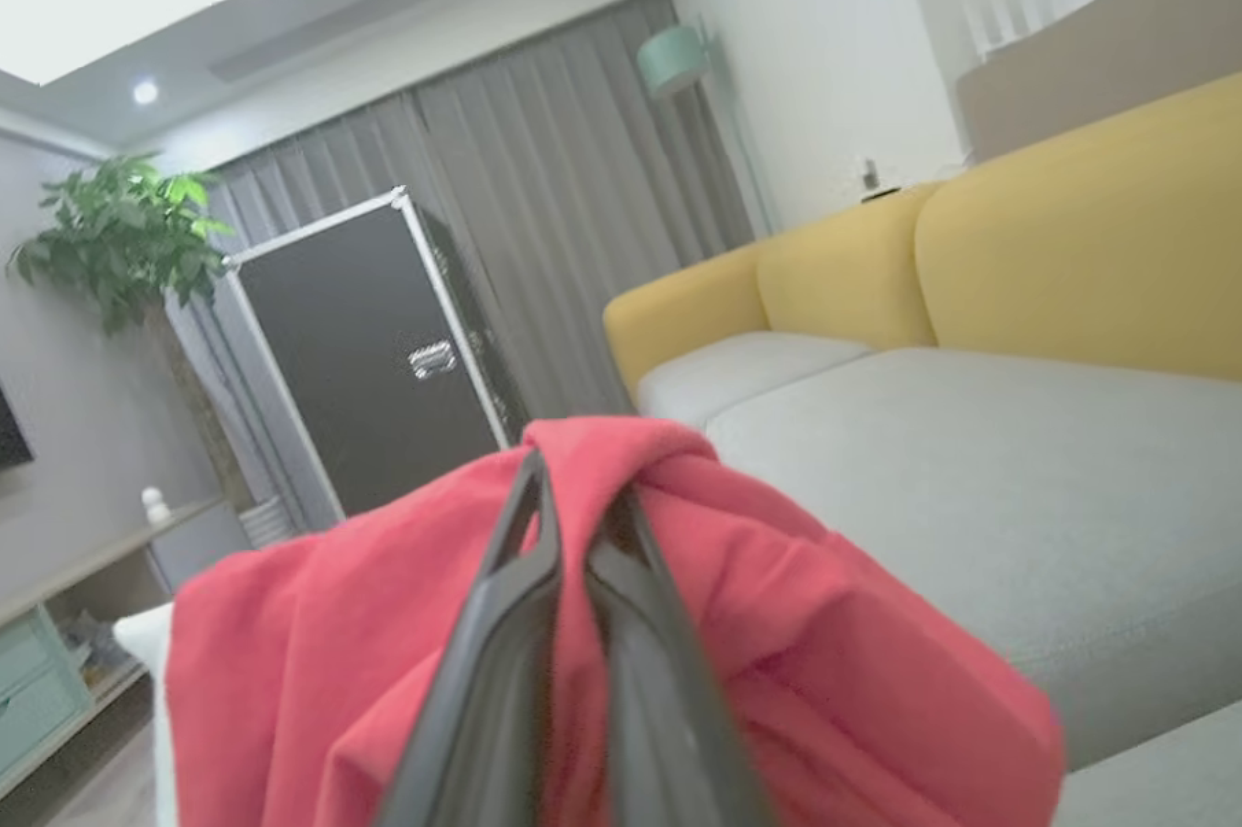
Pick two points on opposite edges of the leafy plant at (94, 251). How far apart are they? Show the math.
True size ≈ 74.3 cm
Opposite edges: (22, 276), (205, 214)
Apparent size = √((205 − 22)² + (276 − 214)²) = 193 px
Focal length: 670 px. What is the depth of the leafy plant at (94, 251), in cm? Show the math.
Depth = focal length × true size / apparent size = 670 × 74.3 / 193 = 257.9 cm
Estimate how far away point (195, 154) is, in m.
3.386
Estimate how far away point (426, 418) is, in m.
2.496
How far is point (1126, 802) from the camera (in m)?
0.327
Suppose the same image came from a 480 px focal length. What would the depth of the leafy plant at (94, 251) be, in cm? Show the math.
Depth = focal length × true size / apparent size = 480 × 74.3 / 193 = 184.8 cm
